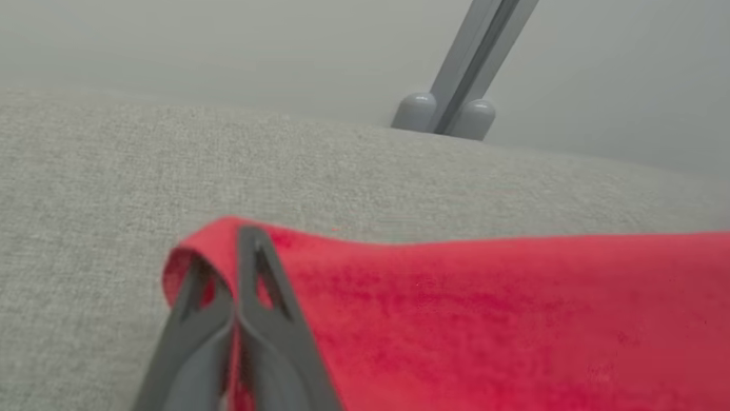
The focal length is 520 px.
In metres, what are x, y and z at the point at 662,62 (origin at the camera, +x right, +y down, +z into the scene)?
(0.303, -0.149, 0.607)

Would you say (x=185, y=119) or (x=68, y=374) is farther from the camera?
(x=185, y=119)

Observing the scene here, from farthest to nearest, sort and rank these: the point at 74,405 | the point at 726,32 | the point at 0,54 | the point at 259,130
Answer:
the point at 726,32
the point at 0,54
the point at 259,130
the point at 74,405

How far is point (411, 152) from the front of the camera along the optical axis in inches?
11.12

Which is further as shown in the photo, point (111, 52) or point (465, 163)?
point (111, 52)

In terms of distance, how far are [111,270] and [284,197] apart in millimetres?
79

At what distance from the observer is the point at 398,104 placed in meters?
0.59

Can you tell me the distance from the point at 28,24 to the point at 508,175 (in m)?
0.47

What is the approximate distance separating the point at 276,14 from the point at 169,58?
120mm

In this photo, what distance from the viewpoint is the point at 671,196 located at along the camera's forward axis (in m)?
0.32

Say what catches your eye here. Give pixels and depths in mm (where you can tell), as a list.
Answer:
- post (500, 2): 533 mm
- red fabric (575, 350)

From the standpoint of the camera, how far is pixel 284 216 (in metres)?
0.20

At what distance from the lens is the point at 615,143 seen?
0.68 metres

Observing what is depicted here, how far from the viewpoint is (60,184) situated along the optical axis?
7.02 inches

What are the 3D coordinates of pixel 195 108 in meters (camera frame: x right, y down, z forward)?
(-0.086, -0.050, 0.252)

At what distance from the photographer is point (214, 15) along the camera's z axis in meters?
0.48

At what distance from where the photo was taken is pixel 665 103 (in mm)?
645

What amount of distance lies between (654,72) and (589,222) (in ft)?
1.40
